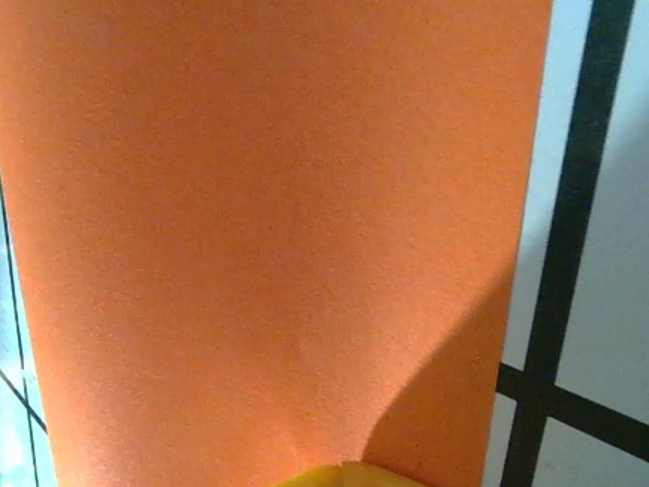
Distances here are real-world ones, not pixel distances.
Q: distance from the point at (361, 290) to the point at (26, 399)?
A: 20.2 cm.
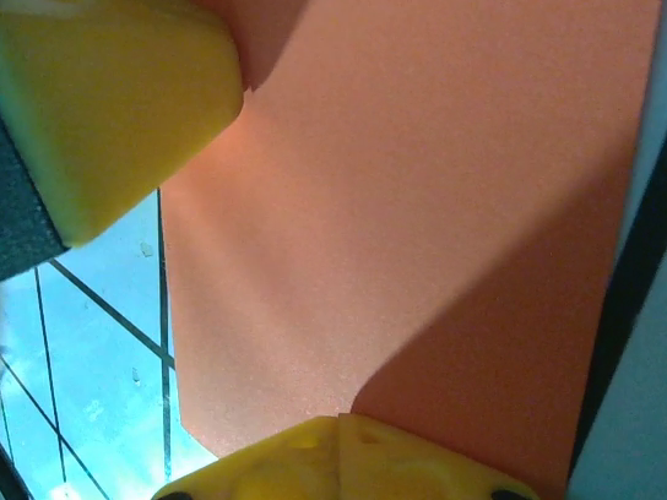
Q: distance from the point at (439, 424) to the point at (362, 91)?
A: 5.4 cm.
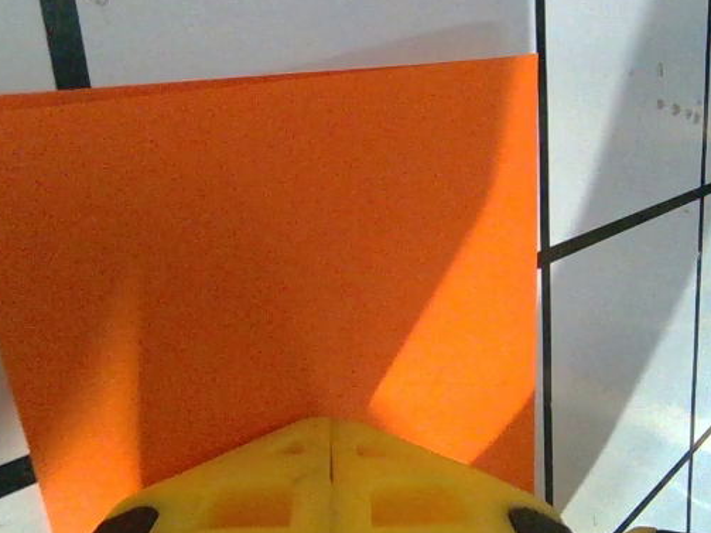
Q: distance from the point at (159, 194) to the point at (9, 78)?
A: 2.1 cm.
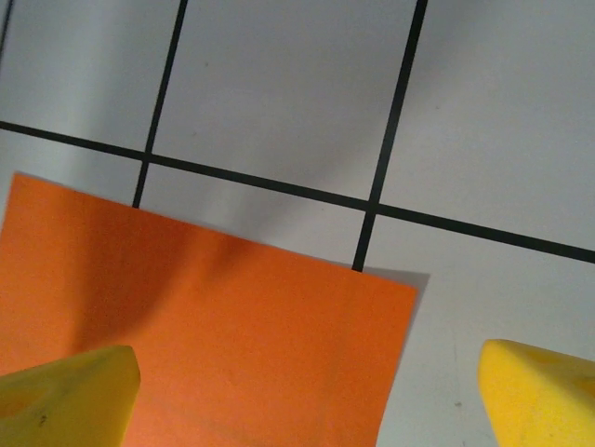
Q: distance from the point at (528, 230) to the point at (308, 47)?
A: 10.5 cm.
